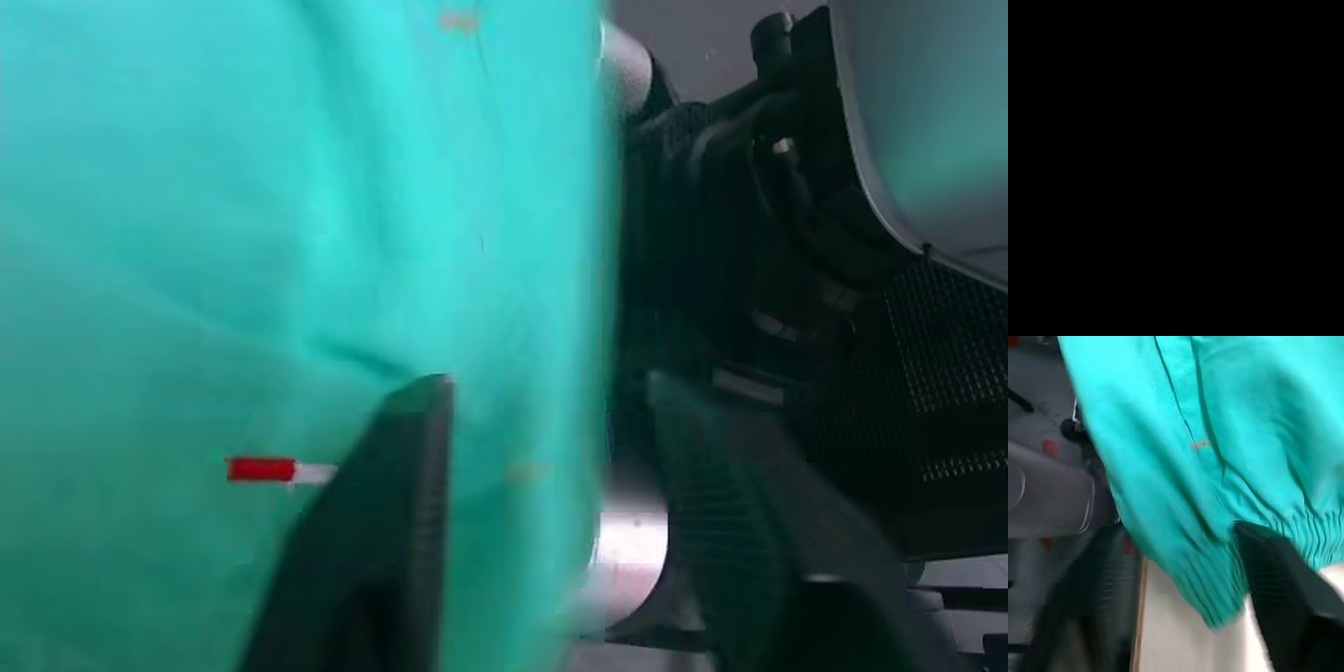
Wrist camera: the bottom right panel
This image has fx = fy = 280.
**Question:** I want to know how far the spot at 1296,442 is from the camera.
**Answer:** Somewhere near 10.6 cm.

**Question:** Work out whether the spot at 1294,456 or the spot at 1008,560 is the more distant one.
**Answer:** Looks like the spot at 1008,560.

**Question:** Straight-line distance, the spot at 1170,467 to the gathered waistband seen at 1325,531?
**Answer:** ~6.6 cm

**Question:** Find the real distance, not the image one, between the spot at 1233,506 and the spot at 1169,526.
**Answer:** Just about 2.6 cm.

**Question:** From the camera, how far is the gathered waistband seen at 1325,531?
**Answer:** 11.2 cm.

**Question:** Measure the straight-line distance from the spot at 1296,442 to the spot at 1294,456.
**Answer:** Around 0.5 cm, point to point.

